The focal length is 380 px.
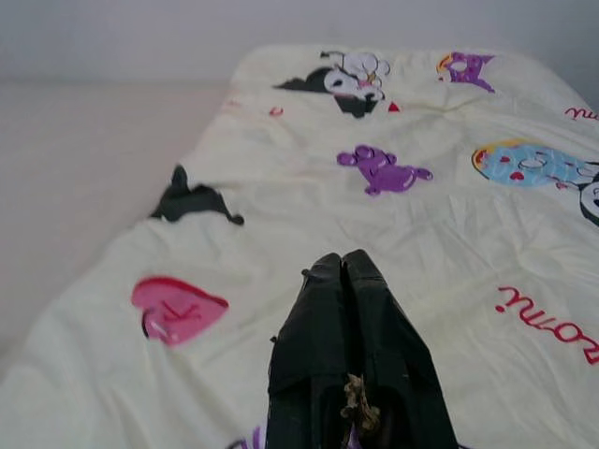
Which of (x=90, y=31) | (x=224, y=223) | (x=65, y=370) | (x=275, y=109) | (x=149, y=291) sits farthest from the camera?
(x=90, y=31)

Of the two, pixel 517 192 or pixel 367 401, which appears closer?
pixel 367 401

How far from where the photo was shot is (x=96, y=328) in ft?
0.880

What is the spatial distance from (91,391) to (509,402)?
26.2 cm

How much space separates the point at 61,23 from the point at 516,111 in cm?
93.6

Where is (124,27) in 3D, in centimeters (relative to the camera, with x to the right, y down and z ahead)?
(-38.2, -42.1, 83.1)

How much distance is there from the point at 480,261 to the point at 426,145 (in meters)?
0.212

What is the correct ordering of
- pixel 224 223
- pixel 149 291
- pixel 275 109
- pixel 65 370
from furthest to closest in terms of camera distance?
1. pixel 275 109
2. pixel 224 223
3. pixel 149 291
4. pixel 65 370

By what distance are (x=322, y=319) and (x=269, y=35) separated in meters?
0.836

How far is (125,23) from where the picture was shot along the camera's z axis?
0.826m

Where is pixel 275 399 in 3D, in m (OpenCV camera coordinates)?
(-0.004, 0.030, 0.064)

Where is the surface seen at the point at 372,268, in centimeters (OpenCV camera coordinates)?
(1.8, 1.2, 9.1)

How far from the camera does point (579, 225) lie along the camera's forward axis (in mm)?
379

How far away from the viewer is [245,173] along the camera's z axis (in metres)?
0.436

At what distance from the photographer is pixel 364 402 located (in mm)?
64

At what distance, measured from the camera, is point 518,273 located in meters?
0.334

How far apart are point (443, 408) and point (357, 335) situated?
18 mm

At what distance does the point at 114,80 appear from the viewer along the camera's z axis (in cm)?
89.7

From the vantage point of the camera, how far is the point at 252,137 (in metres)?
0.506

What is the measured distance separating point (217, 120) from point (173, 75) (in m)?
0.373

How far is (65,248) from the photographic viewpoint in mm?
433

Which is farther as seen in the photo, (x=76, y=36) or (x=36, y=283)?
(x=76, y=36)

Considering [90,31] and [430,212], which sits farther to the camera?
[90,31]
